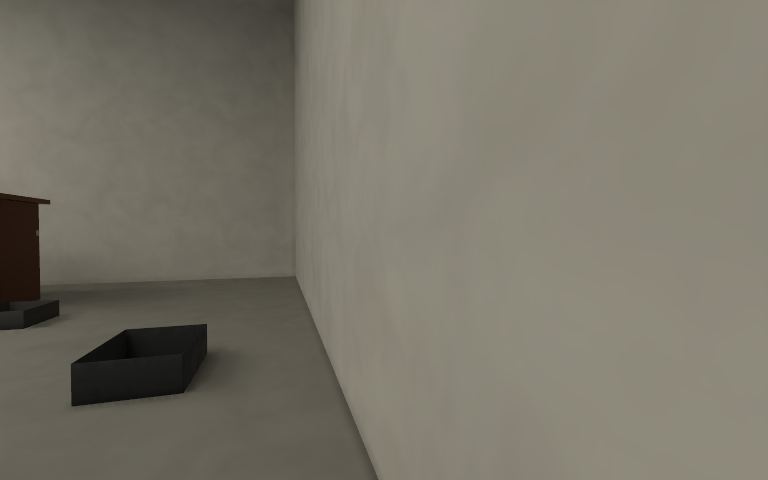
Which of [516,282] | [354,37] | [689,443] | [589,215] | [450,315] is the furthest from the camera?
[354,37]

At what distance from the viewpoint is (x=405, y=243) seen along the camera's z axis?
79.2 centimetres

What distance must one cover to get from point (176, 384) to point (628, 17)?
1.902 meters

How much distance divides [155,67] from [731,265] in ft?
22.004

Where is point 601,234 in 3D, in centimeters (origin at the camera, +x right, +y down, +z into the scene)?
(19.5, -0.5, 31.2)

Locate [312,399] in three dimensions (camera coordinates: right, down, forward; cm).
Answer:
(-31.2, 69.5, 151.8)

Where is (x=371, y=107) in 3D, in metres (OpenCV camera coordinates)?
(-0.038, -0.407, 1.071)

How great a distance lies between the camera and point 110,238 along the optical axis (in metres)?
5.091

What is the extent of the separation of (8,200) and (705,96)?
5.028 metres

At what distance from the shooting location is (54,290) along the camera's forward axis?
14.515 feet

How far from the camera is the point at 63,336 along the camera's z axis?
2.449 metres

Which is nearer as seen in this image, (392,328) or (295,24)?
(392,328)

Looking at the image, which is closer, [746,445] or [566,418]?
[746,445]

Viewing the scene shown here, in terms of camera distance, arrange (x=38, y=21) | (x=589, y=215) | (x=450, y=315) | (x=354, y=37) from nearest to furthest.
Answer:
(x=589, y=215), (x=450, y=315), (x=354, y=37), (x=38, y=21)

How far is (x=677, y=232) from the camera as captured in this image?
252 millimetres

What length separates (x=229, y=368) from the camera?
1.866 metres

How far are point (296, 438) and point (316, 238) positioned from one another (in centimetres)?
159.0

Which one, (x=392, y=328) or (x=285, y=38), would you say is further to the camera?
(x=285, y=38)

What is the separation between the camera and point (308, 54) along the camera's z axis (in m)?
3.205

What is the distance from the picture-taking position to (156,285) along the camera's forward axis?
4842mm

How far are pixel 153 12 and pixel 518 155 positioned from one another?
6828mm

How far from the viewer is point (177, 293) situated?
4196 mm

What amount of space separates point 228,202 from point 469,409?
224.92 inches
